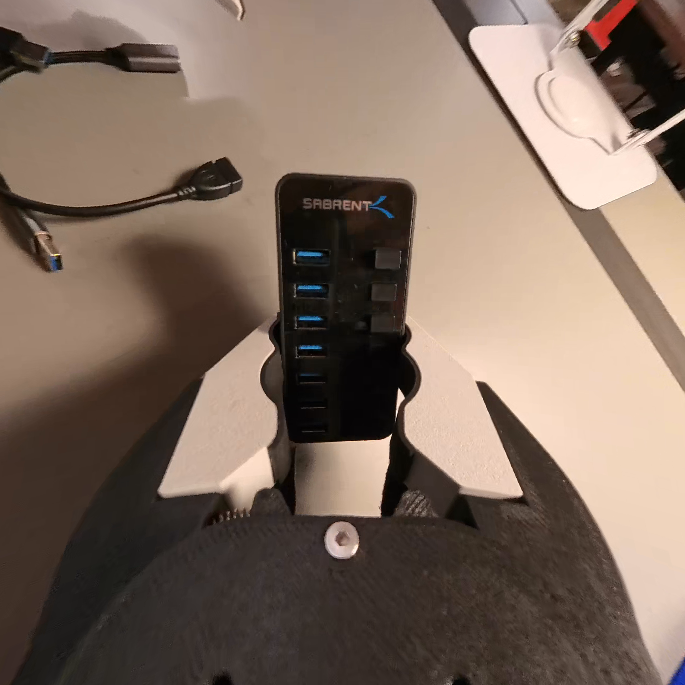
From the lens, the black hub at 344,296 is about 4.3 in away.
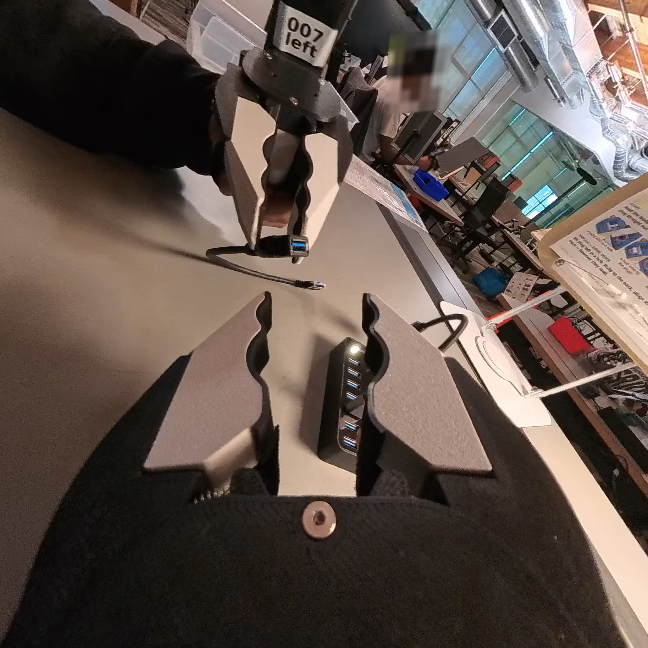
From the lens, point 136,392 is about 6.4 in away.
